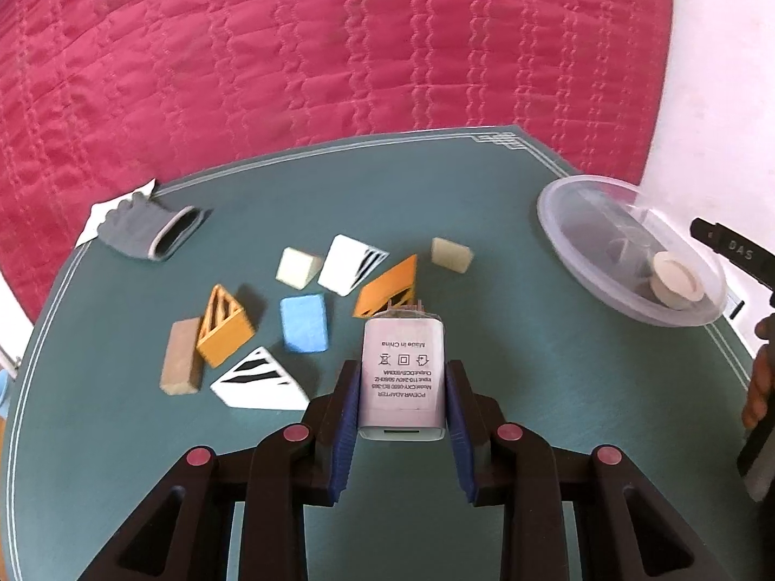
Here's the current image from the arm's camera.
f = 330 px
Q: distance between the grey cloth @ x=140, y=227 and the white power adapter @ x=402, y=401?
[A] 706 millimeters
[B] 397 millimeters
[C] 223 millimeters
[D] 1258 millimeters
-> B
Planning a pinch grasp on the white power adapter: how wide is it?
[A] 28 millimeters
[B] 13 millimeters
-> A
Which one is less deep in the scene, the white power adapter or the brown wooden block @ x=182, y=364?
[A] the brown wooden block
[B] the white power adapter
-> B
